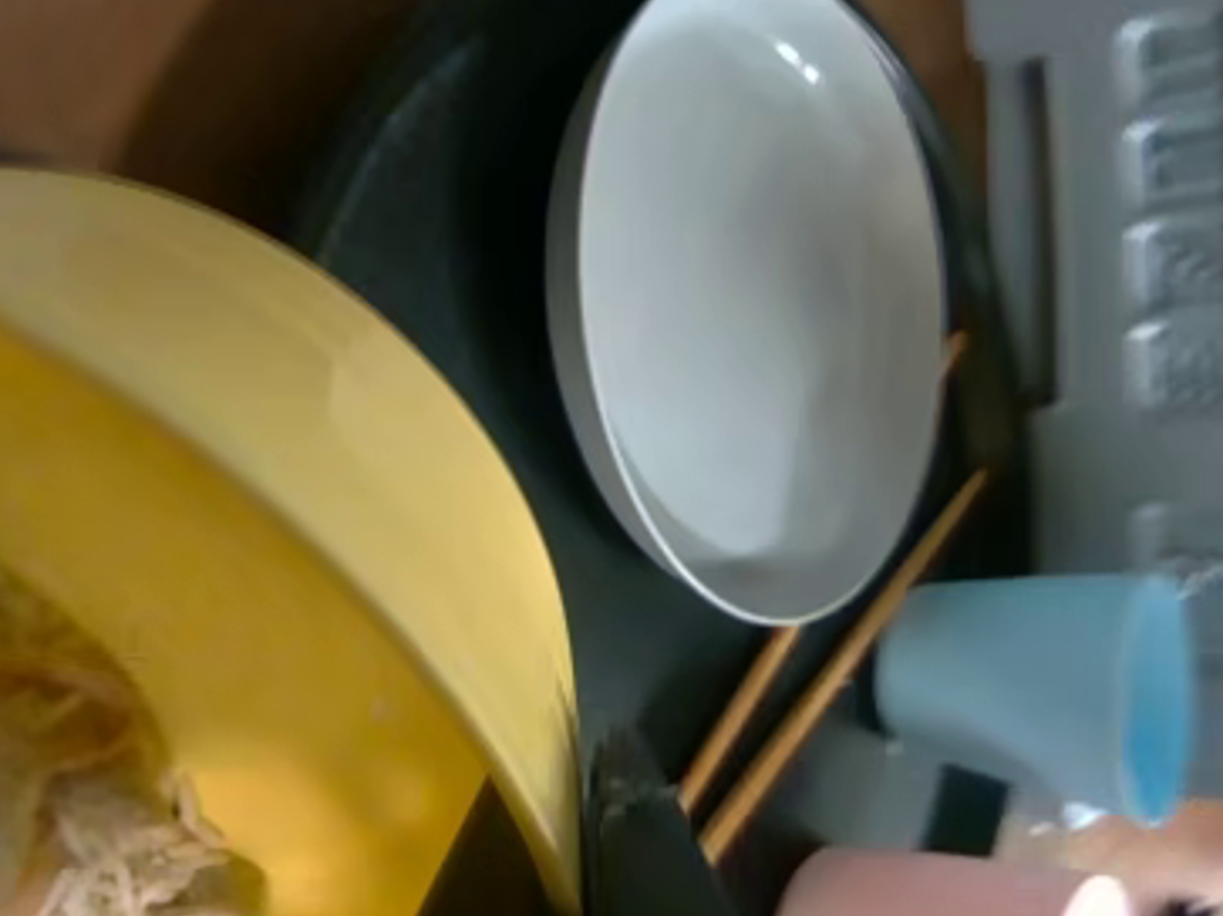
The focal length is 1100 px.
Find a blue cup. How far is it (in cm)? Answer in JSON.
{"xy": [1036, 668], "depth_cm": 33.6}
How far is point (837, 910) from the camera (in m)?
0.317
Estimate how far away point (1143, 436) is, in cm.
42.6
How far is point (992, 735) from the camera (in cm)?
34.8
